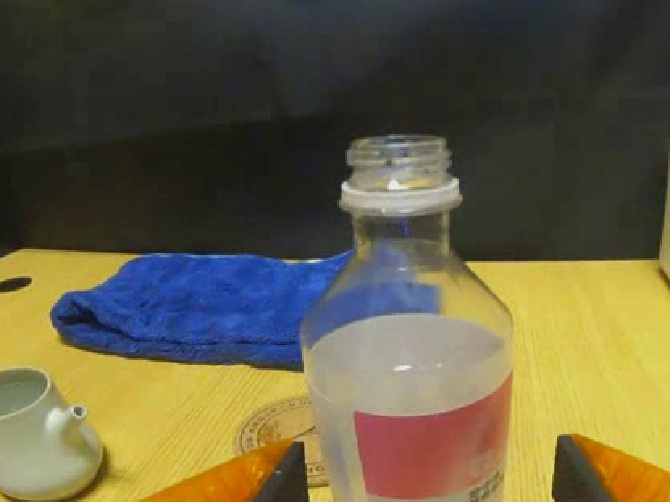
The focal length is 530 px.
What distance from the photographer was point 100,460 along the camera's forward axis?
26.0cm

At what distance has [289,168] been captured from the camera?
603 millimetres

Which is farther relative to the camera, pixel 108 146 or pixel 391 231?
pixel 108 146

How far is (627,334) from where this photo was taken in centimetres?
35.9

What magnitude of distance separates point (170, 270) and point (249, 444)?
0.302 m

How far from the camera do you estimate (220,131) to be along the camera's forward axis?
24.11 inches

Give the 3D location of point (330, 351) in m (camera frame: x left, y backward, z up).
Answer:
(0.002, -0.120, -0.027)

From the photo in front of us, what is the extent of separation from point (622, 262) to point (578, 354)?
0.239 meters

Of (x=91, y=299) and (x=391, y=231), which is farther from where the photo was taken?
(x=91, y=299)

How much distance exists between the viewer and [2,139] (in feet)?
2.320

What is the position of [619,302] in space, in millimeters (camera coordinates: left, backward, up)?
(-257, -418, -57)

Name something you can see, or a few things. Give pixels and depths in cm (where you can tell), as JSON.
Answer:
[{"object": "white teapot", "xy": [25, 433], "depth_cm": 22.1}, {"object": "clear water bottle", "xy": [412, 393]}]

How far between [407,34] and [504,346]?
49.2cm

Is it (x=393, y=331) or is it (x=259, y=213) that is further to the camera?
(x=259, y=213)

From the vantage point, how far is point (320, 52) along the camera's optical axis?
21.49 inches

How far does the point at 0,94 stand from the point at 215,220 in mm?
465

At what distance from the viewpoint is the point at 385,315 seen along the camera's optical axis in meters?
0.117

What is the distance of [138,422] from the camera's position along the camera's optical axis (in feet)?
1.045
